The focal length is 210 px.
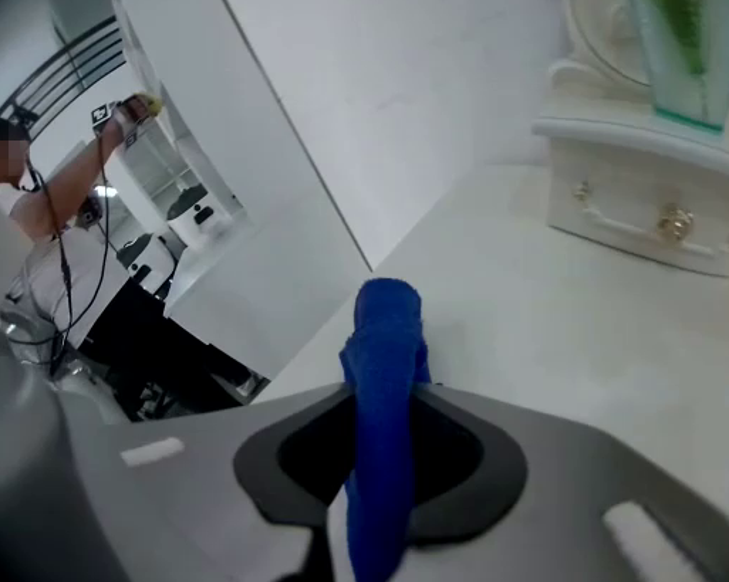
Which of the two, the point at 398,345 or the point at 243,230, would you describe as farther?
the point at 243,230

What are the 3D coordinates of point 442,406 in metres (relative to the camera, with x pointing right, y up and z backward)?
(0.029, -0.045, -0.073)

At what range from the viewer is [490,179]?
0.227 m

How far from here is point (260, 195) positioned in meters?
0.531

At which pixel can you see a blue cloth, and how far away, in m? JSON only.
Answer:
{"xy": [384, 398], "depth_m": 0.082}

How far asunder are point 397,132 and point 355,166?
17.0 cm

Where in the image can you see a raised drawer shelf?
(654,205)

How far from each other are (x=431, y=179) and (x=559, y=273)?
31.5cm

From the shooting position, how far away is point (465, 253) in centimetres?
16.8

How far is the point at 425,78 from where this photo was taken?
0.214 m

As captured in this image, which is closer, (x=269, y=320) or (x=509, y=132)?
(x=509, y=132)

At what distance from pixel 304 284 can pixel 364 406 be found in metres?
0.664

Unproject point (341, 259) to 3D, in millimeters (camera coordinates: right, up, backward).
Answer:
(-84, 117, -778)

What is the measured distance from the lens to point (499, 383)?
3.88 inches

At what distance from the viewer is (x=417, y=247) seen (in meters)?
0.201

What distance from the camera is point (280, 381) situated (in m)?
0.165

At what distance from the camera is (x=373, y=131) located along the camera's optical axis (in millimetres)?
356

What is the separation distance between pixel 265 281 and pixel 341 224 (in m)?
0.318

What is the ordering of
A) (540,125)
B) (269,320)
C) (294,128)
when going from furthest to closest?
(269,320)
(294,128)
(540,125)
